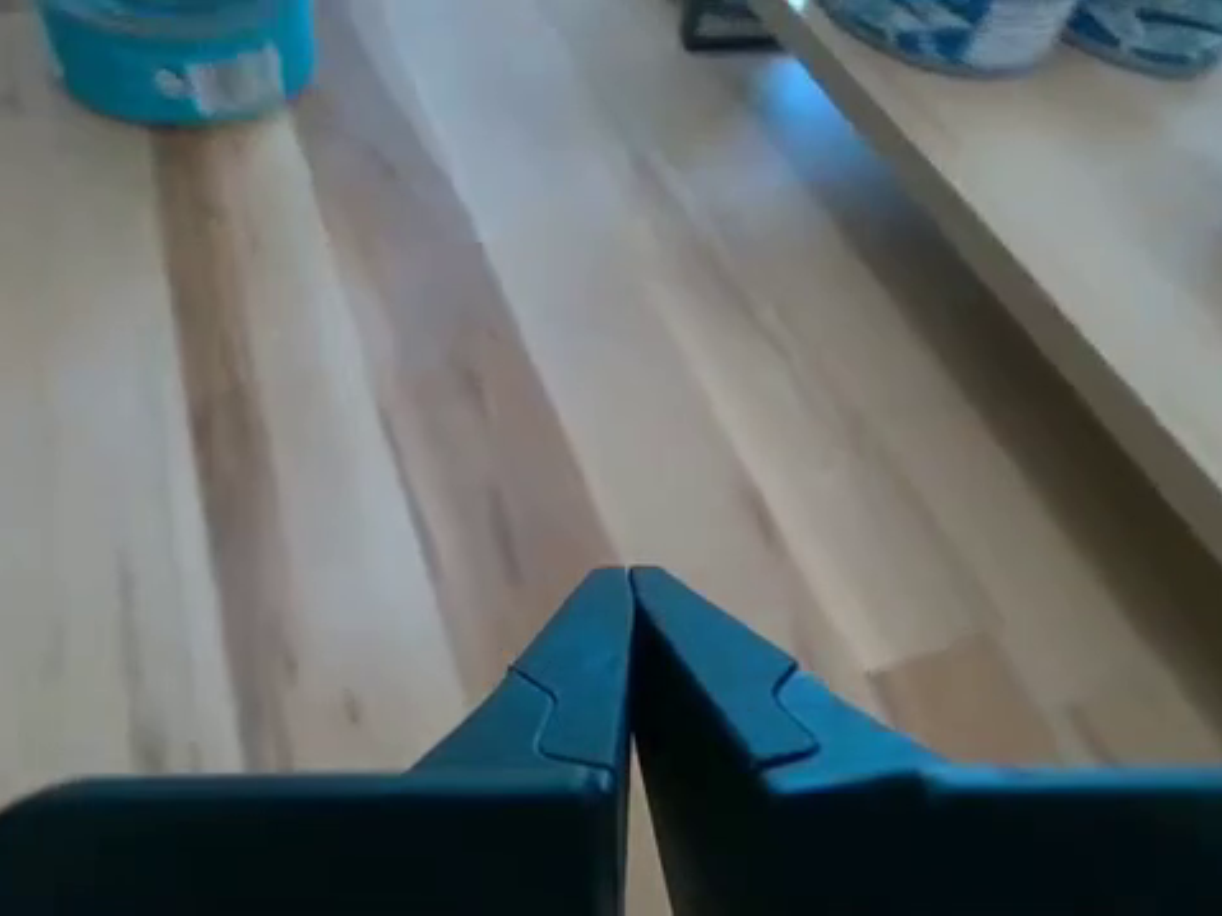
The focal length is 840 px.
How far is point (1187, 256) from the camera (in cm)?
23.2
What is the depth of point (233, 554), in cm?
18.0
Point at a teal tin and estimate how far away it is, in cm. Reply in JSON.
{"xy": [167, 59], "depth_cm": 23.9}
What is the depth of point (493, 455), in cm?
20.7
